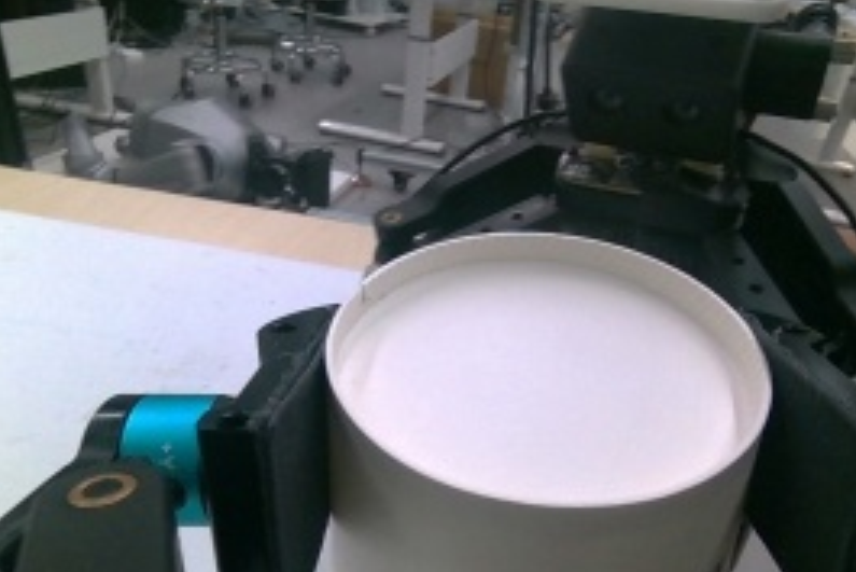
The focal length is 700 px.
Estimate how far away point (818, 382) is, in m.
0.085
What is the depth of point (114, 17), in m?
3.273
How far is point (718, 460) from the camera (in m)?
0.081
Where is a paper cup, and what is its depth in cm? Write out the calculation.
Location: (550, 376)
Endpoints: (334, 486), (744, 486)
Size in the image = 744 − 334 = 410 px
Real size ≈ 4.9 cm
Distance from the camera = focal length × real size ÷ size in the image = 700 × 4.9 ÷ 410 = 8.4 cm
